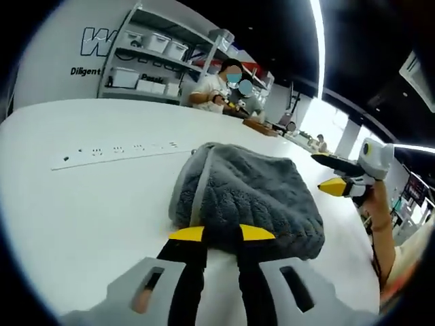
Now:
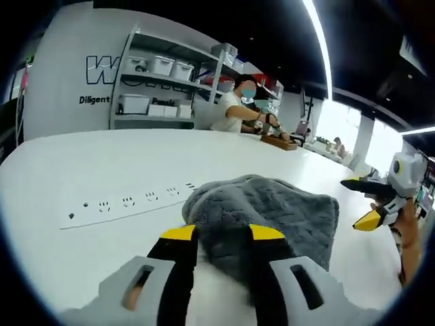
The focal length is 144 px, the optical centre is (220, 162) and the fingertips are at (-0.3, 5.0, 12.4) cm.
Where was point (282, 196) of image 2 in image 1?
[254, 163]
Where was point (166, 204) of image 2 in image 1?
[151, 154]
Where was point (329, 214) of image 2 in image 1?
[297, 175]
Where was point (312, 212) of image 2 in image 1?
[283, 175]
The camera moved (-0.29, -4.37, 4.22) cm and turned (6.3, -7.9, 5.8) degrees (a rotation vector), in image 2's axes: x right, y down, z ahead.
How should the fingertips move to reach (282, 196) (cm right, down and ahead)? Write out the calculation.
Same point in image 1: (254, 163)
Lens distortion: too large to triangulate
Depth: about 19.5 cm
Right of the camera: about 9.2 cm
Down from the camera: about 5.1 cm
Offset = (right, down, depth) - fingertips = (9.2, 5.1, 19.5) - (-0.3, 5.0, 12.4) = (9.5, 0.1, 7.1) cm
If I closed now, would that point be between the fingertips? no
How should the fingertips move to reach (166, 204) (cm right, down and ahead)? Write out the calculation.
Same point in image 1: (151, 154)
Lens distortion: too large to triangulate
Depth: about 21.1 cm
Right of the camera: about -8.6 cm
Down from the camera: about 6.8 cm
Offset = (right, down, depth) - fingertips = (-8.6, 6.8, 21.1) - (-0.3, 5.0, 12.4) = (-8.3, 1.8, 8.7) cm
If I closed now, would that point be between the fingertips? no
